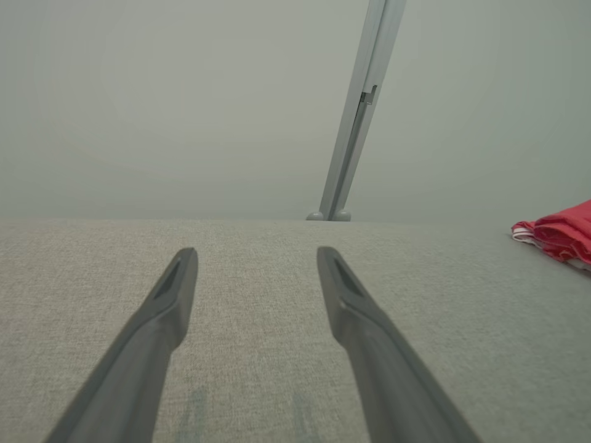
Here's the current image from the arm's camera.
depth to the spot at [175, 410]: 120 mm
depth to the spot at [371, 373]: 64 mm
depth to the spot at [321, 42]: 503 mm
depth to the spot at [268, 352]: 157 mm
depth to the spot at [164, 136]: 485 mm
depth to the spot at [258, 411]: 128 mm
